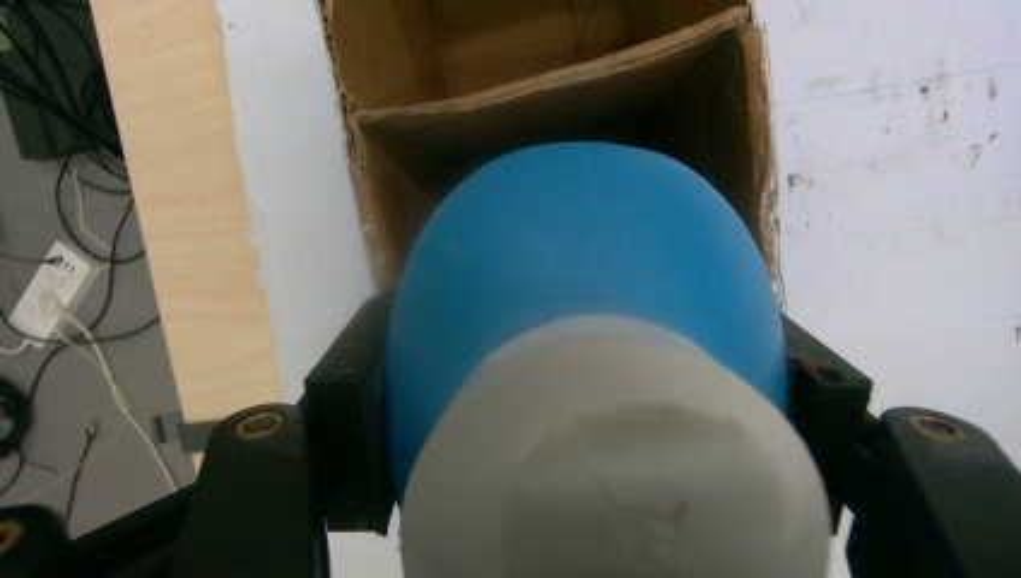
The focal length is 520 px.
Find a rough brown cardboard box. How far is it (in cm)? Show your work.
Position in the image: (675, 49)
Edges: (349, 144), (765, 120)
Span in pixels = sqrt((765 - 349)**2 + (144 - 120)**2) = 417 px
Real span ~ 9.9 cm
Depth = focal length * real span / span in pixels = 520 * 9.9 / 417 = 12.3 cm
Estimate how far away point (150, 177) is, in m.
0.330
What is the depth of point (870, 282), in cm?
27.8
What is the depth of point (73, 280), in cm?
106.1
